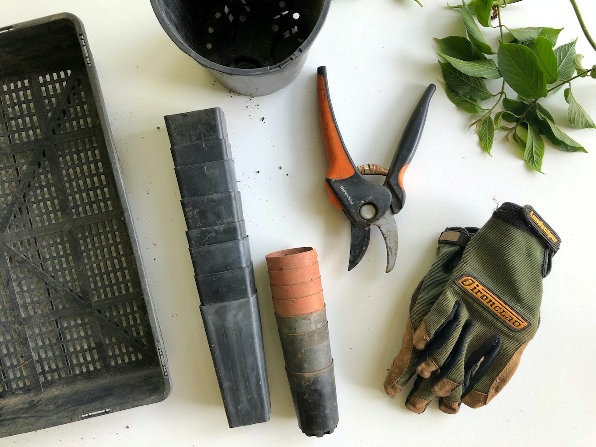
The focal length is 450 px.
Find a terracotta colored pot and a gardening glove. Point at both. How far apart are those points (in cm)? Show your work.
Terracotta colored pot: pixel (291, 259), depth ≈ 40.9 cm
Gardening glove: pixel (486, 310), depth ≈ 43.4 cm
Offset across the image ≈ 19.4 cm
Depth offset = 43.4 − 40.9 = 2.5 cm
Distance = √(offset across the image² + depth offset²) = √(19.4² + 2.5²) = 19.6 cm
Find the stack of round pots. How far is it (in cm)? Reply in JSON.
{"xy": [304, 338], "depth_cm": 42.0}
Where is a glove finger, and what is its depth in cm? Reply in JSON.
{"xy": [402, 363], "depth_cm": 44.9}
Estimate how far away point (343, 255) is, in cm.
46.3
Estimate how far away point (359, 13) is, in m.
0.462
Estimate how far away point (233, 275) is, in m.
0.416
